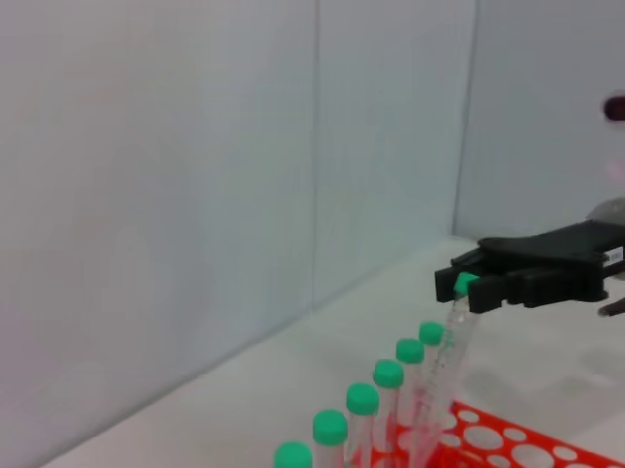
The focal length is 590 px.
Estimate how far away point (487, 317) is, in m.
0.739
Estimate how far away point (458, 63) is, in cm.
84.8
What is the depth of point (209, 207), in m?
0.546
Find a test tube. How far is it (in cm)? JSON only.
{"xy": [330, 421], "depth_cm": 35.3}
